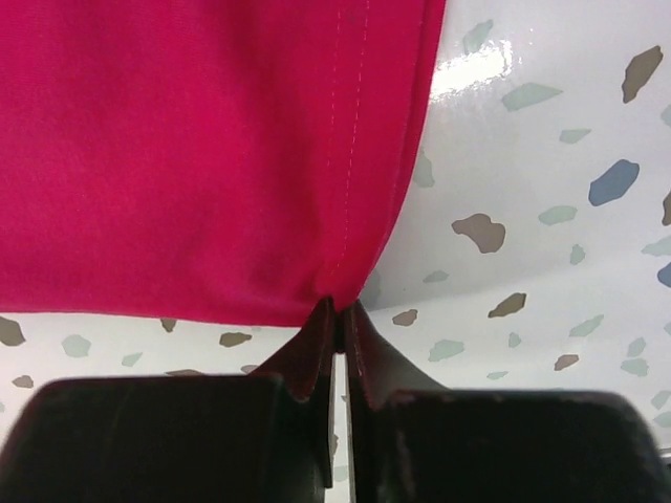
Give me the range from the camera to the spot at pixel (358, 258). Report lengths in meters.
0.133m.

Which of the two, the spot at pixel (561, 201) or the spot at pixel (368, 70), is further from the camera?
The spot at pixel (561, 201).

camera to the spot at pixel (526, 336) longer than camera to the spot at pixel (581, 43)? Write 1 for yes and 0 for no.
1

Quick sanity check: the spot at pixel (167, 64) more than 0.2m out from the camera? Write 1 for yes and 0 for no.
0

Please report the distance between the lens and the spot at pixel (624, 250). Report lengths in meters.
0.138m.

